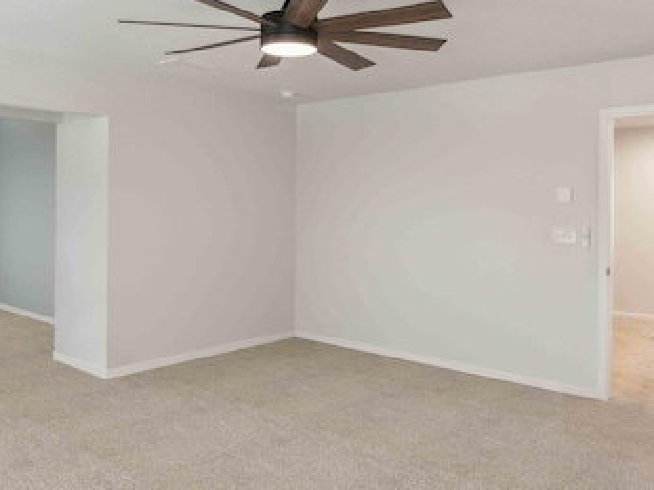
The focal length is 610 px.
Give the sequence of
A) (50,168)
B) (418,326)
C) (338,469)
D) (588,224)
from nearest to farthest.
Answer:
(338,469) < (588,224) < (418,326) < (50,168)

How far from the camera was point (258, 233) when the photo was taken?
20.0 feet

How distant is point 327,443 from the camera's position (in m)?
3.57

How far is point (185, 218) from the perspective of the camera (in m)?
5.42

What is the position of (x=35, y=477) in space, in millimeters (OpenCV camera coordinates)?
(-1474, 1172, 3021)

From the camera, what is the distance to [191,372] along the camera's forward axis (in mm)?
5040

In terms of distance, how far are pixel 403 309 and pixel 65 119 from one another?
3393 millimetres

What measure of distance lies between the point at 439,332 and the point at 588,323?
4.11 ft

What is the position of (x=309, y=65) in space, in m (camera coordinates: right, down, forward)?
(-0.13, -1.35, 4.59)

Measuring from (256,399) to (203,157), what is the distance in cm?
233

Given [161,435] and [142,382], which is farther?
[142,382]

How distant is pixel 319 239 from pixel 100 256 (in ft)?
7.39

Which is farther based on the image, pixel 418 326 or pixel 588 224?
pixel 418 326

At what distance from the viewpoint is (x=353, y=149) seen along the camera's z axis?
19.5ft

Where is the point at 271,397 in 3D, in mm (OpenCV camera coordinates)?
(-406, 1104, 4405)

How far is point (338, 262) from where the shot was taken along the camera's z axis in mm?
6120

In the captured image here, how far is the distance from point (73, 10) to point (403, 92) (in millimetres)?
3035

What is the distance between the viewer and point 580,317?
4.63m

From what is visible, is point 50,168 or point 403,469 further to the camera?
point 50,168

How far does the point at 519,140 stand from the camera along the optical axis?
16.1 feet

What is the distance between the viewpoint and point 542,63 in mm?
4543

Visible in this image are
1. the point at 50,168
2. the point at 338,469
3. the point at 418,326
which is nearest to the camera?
the point at 338,469

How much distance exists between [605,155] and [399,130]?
1.78 m
